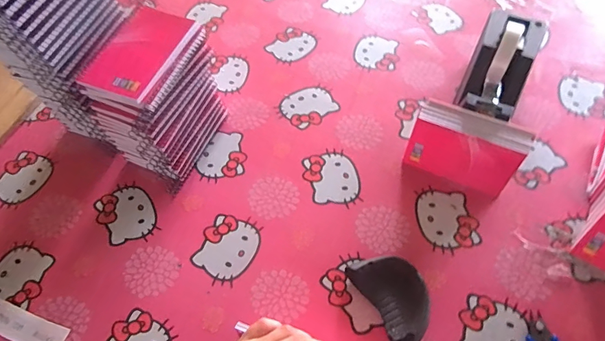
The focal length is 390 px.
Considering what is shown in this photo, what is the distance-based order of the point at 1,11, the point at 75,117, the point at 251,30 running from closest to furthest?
the point at 1,11, the point at 75,117, the point at 251,30

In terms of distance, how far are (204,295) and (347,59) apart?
1.409ft

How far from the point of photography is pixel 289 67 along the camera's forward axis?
651 mm

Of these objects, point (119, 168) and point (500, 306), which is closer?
point (500, 306)

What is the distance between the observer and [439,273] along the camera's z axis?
0.462 metres

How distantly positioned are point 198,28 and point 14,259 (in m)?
0.368

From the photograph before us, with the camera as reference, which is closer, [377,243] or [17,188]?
[377,243]

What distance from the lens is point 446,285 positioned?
17.88 inches

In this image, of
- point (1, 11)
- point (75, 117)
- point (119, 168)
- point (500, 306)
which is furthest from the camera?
point (119, 168)

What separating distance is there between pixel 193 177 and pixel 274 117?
150 mm

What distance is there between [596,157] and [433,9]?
1.194 ft

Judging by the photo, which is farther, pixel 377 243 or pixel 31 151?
pixel 31 151

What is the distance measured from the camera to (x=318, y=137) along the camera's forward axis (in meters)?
0.573

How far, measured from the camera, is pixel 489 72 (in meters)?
0.515

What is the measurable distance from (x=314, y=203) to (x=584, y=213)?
0.339 meters

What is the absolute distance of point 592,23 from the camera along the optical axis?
68.7 centimetres

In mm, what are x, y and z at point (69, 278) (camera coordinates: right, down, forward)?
(-286, 132, 474)

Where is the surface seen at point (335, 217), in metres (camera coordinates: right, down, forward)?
(0.043, 0.061, 0.507)

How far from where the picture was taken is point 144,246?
19.33 inches

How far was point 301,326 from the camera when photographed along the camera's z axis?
0.437 metres

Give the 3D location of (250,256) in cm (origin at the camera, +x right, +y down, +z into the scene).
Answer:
(-6.4, 10.6, 48.1)

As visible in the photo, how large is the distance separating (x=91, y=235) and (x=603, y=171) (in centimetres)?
66.1

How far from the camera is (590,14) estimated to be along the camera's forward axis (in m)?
0.695
